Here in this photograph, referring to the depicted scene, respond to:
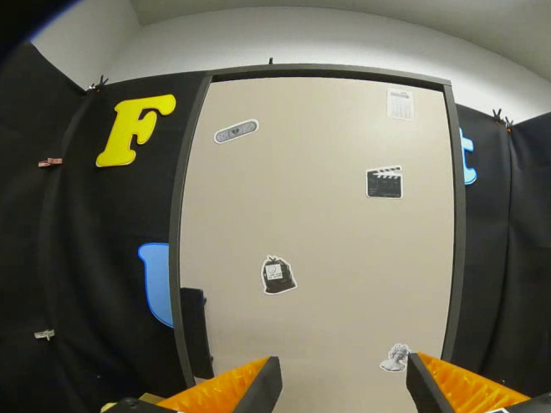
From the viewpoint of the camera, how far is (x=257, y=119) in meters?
0.36

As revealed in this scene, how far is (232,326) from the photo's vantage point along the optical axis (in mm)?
312

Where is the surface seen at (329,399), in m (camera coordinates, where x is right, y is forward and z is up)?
(0.054, 0.275, -0.292)

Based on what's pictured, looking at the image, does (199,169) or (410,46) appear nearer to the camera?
(199,169)

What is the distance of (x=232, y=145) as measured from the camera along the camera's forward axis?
14.01 inches

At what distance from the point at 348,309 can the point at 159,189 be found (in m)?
0.80

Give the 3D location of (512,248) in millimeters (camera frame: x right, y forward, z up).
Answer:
(986, 823, -174)

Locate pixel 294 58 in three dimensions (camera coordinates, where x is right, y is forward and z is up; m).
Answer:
(0.035, 1.070, 0.769)

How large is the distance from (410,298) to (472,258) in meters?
0.83

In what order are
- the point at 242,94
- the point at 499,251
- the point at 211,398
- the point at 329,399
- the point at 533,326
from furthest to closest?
the point at 499,251 → the point at 533,326 → the point at 242,94 → the point at 329,399 → the point at 211,398

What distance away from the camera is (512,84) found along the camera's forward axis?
1.04 m

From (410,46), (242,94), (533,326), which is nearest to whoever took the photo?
(242,94)

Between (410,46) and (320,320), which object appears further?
(410,46)

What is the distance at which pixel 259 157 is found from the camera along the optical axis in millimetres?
345

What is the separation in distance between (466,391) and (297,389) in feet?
0.95

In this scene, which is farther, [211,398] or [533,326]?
[533,326]

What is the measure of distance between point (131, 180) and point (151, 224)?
0.21m

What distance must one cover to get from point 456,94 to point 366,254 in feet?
4.09

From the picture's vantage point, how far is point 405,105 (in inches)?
13.10

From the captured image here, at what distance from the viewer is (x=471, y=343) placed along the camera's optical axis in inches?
30.63

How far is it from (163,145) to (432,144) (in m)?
0.88

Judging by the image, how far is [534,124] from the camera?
77.4 cm

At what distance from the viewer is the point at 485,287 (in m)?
0.82
